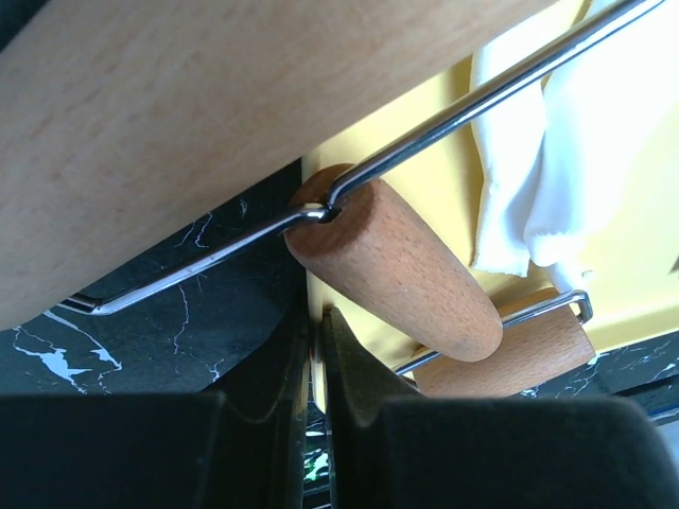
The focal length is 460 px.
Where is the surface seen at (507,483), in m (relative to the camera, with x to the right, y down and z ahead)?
(0.011, 0.015, 0.030)

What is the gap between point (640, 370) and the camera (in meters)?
0.324

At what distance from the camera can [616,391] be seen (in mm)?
356

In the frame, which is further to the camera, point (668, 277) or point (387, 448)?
point (668, 277)

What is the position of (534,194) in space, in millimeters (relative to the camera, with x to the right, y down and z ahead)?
(50, -15, 119)

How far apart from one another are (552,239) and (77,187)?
0.354 feet

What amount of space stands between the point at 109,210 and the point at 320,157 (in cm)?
5.0

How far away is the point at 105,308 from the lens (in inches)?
3.81

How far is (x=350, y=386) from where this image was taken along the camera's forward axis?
3.16 inches

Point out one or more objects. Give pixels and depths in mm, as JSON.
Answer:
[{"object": "rolling pin", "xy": [390, 269], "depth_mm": 85}, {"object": "dough", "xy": [560, 159], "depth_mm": 108}]

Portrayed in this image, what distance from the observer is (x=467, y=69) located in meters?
0.098

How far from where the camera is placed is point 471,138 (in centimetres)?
11.1

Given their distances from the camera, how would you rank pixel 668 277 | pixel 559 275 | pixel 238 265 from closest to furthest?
pixel 238 265, pixel 559 275, pixel 668 277

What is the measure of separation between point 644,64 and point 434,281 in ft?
0.227

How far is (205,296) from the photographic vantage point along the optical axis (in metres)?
0.130

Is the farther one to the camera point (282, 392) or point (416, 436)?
point (282, 392)

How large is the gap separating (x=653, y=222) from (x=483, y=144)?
4.01 inches

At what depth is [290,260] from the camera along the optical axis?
129mm
